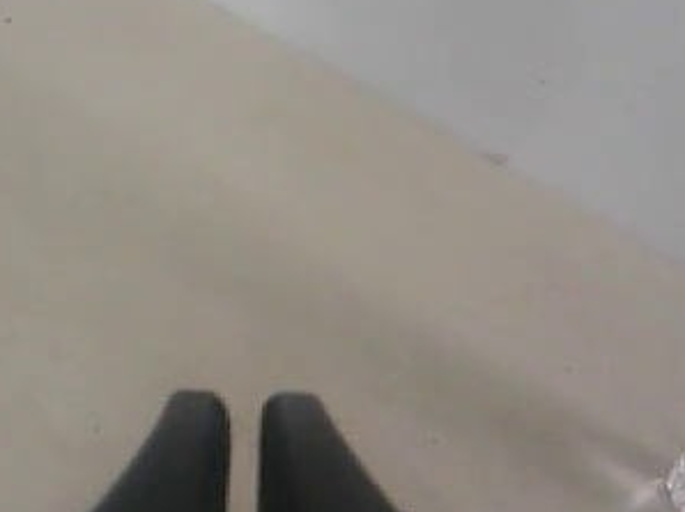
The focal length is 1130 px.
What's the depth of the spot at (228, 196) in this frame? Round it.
Depth: 54cm.

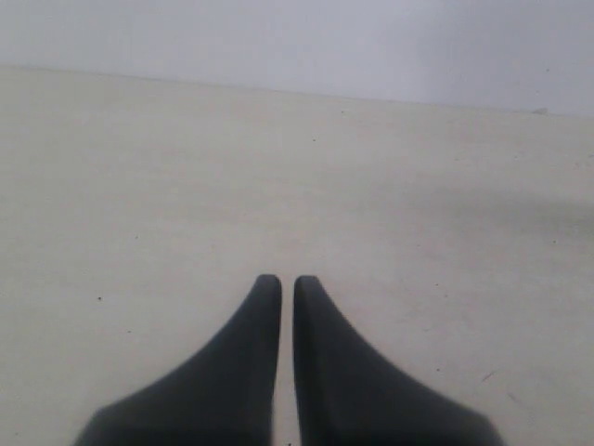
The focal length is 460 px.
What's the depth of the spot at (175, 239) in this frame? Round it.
Depth: 39cm.

